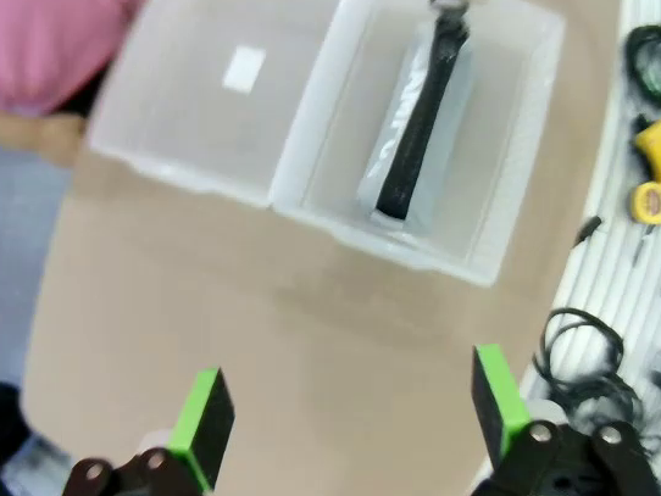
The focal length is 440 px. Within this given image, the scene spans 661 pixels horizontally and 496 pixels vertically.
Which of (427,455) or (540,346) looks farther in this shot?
(540,346)

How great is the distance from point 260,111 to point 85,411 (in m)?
0.446

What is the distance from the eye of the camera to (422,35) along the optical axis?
43.4 centimetres

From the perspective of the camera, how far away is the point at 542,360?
571mm

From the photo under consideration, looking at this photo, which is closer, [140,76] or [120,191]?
[140,76]

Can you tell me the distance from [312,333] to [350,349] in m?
0.044

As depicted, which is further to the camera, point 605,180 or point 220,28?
point 605,180

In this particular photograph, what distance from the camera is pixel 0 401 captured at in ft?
4.205

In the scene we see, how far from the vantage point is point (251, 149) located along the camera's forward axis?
0.473 metres

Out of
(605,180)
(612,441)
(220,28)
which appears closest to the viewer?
(612,441)

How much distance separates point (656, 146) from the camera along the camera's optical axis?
1.649ft

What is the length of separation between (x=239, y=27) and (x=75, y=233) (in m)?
0.327

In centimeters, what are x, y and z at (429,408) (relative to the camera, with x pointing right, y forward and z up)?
(11.0, 46.0, -17.8)

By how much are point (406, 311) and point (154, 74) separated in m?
0.391

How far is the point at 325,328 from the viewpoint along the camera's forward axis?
1.542ft

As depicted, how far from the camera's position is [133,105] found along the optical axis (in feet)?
1.472

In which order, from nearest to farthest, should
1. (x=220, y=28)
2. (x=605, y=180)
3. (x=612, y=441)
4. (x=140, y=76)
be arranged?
(x=612, y=441), (x=140, y=76), (x=220, y=28), (x=605, y=180)

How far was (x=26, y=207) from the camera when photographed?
4.942 feet

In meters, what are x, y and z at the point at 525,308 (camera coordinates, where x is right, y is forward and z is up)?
(0.213, 0.450, -0.067)

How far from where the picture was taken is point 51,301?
0.503m

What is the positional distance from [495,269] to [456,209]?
97mm

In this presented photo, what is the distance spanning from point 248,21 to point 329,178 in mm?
217

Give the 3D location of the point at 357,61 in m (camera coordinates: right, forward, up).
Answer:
(0.031, 0.460, 0.206)
